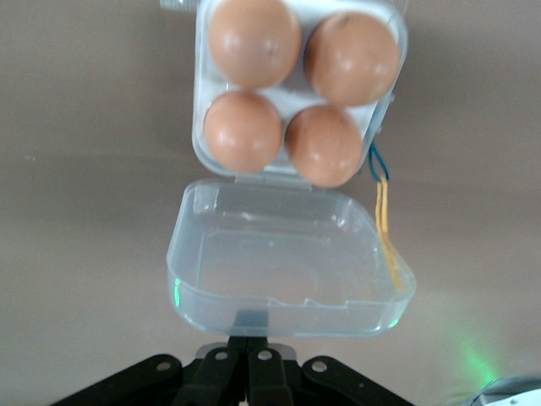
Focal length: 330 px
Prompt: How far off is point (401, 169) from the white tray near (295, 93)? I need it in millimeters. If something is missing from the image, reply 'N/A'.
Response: The distance separating the white tray near (295, 93) and point (401, 169) is roughly 117 millimeters.

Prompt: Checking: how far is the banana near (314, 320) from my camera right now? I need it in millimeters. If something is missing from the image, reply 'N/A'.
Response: N/A

